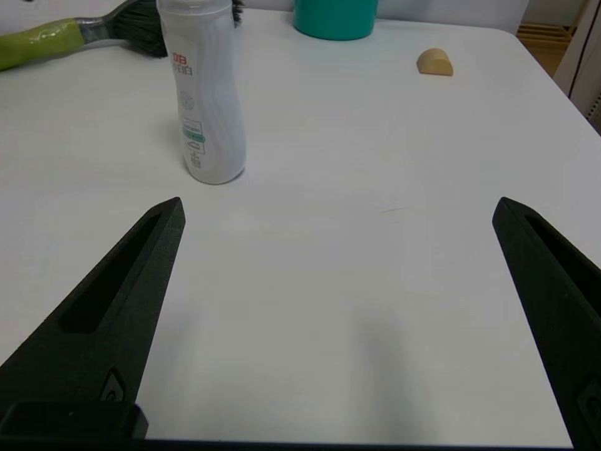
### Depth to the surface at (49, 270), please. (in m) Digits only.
0.239

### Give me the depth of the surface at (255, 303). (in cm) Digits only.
23.4

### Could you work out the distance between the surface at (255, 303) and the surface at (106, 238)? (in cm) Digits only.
10.9

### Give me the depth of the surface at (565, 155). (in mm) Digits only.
364

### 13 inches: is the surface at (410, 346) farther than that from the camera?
No

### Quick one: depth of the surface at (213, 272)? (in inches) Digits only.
9.7

